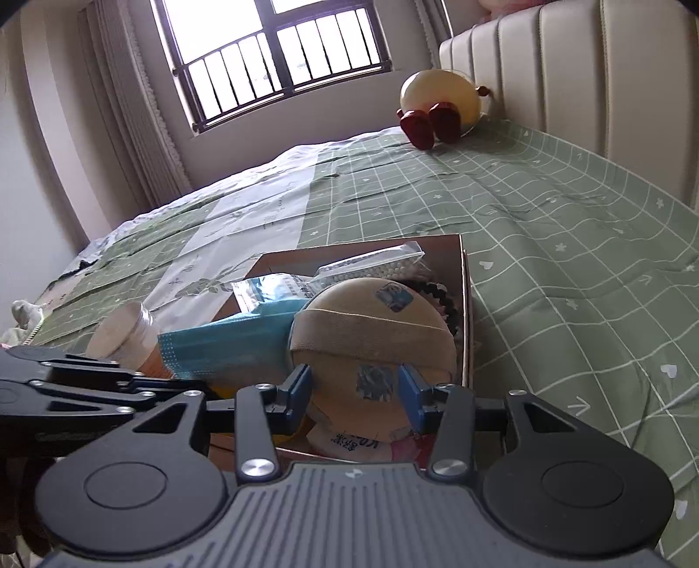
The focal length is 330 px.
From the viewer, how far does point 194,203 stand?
1.01 metres

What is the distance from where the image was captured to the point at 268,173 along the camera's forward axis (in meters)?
0.96

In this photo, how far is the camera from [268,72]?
1694 millimetres

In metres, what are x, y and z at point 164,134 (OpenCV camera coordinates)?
(-1.281, -1.107, 1.737)

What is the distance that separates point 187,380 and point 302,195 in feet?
1.86

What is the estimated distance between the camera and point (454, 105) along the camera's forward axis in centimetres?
66.1

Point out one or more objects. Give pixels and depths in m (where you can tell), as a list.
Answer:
- green checked bedspread (546, 245): 0.311 m
- beige round cushion (371, 328): 0.169 m
- window (280, 57)
- box (465, 306)

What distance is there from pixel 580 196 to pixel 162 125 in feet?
7.71

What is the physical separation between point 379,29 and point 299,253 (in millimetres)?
2051

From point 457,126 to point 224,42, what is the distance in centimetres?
188.9

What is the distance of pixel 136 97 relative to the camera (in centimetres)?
151.1

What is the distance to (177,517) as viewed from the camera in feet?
0.12

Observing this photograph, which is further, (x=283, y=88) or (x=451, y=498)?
(x=283, y=88)

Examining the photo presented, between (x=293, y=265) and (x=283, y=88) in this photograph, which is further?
(x=283, y=88)

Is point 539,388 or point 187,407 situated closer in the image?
point 187,407

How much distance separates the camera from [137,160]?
177.4cm

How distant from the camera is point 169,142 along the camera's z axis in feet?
5.86

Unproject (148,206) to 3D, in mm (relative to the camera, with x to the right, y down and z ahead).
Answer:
(-1501, -669, 1973)
